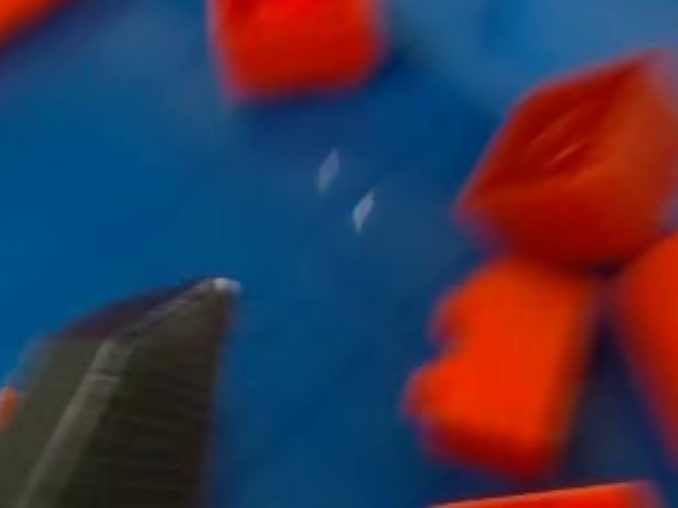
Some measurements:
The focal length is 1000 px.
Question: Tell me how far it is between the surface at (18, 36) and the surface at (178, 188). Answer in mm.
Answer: 62mm

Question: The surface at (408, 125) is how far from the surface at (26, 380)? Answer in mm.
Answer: 145mm

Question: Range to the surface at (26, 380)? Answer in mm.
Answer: 74mm

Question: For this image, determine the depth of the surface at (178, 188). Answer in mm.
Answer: 206mm

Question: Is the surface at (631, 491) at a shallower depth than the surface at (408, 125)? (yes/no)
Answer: yes

